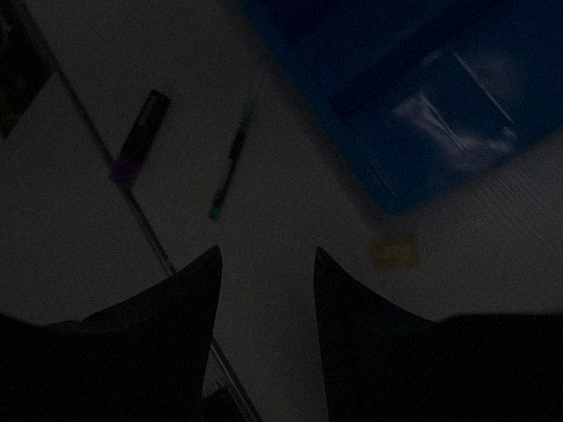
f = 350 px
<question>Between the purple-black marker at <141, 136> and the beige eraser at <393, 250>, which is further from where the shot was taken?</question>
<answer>the purple-black marker</answer>
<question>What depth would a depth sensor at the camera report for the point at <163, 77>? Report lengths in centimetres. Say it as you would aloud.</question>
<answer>thirty-five centimetres</answer>
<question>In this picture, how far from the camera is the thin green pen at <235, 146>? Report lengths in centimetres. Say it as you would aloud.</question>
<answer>thirty-one centimetres</answer>
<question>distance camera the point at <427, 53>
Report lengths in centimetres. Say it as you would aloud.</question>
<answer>twenty-five centimetres</answer>
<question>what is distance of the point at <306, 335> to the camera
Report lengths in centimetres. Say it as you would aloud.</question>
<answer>twenty-nine centimetres</answer>
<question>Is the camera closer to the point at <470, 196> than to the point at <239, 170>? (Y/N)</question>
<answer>Y</answer>
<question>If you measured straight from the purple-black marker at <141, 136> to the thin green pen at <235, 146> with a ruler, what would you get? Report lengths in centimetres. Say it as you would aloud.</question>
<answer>eleven centimetres</answer>
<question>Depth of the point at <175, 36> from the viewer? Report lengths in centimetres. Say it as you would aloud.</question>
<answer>thirty-five centimetres</answer>
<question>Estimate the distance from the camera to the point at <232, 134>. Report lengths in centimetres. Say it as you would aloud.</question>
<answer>thirty-two centimetres</answer>
